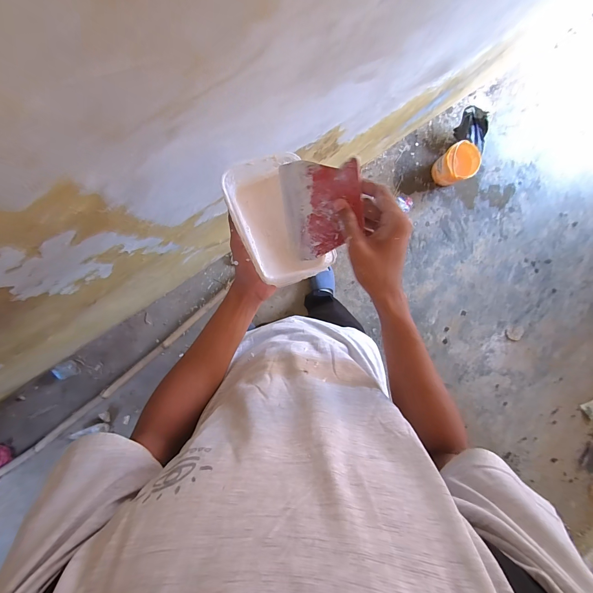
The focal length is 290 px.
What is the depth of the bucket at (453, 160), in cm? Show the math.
Opposite edges: (431, 174), (480, 153)
True span ≈ 26.1 cm
Span in the image = sqrt((480 - 431)^2 + (174 - 153)^2) = 53 px
Depth = focal length * true span / span in the image = 290 * 26.1 / 53 = 142.8 cm
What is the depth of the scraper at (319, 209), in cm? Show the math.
Opposite edges: (309, 161), (309, 260)
True span ≈ 12.4 cm
Span in the image = 260 - 161 = 99 px
Depth = focal length * true span / span in the image = 290 * 12.4 / 99 = 36.3 cm
